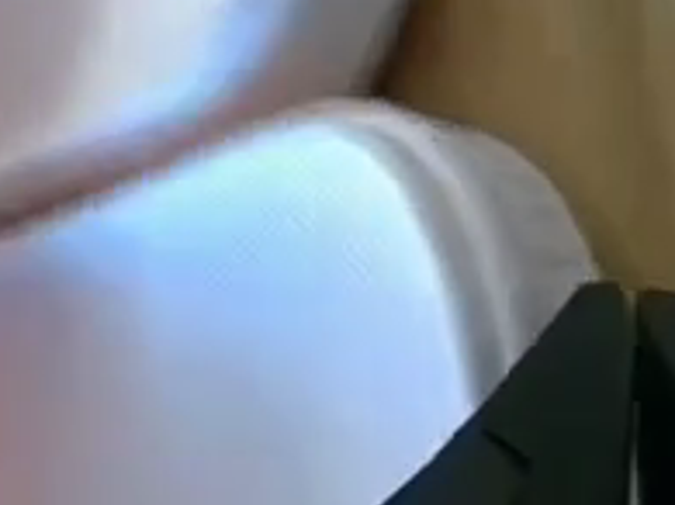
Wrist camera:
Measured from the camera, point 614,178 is 134 mm away.
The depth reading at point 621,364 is 85 mm.
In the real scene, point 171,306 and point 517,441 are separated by 83 mm, point to point.
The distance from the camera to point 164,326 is 150 mm.
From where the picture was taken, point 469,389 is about 116 mm away.
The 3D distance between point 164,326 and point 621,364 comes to 78 mm.
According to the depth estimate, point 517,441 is 72 mm from the camera.
